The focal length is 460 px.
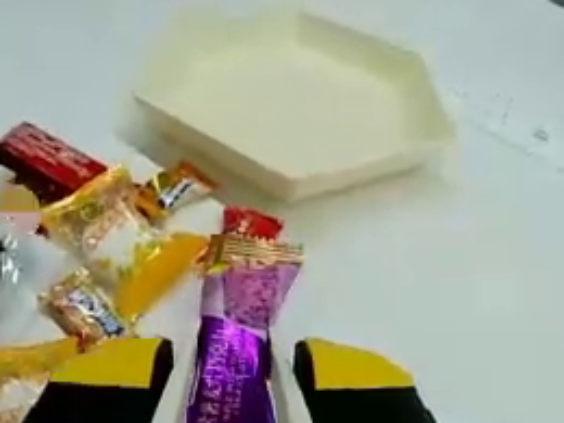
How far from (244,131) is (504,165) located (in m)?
0.192

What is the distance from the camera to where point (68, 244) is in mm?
199

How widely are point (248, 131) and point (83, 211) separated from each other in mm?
127

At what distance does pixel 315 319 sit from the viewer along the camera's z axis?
0.207 meters

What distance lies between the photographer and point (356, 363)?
3.80 inches

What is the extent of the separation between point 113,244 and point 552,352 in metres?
0.225

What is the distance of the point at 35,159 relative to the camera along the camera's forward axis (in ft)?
0.695

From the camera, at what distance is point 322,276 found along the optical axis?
0.737ft

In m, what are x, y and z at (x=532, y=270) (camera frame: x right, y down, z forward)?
(0.149, 0.040, 0.243)

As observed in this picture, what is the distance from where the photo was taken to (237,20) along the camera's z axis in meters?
0.357

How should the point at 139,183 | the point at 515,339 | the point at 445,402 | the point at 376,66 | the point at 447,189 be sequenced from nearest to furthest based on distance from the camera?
the point at 445,402 < the point at 515,339 < the point at 139,183 < the point at 447,189 < the point at 376,66

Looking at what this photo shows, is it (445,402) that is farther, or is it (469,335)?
(469,335)

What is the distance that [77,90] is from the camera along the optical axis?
30.9cm

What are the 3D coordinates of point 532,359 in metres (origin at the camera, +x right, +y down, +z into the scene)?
(0.128, 0.078, 0.200)

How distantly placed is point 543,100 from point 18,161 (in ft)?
1.483

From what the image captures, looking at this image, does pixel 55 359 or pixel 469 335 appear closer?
pixel 55 359

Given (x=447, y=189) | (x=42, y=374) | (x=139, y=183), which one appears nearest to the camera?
(x=42, y=374)

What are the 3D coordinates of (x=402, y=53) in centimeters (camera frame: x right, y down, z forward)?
(10.1, -12.5, 35.0)

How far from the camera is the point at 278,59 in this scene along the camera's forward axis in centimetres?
37.1

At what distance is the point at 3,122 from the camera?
272 mm

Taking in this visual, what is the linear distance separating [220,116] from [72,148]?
0.105m

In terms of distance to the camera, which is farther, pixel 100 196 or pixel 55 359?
pixel 100 196

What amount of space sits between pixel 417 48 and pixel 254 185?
0.934 ft
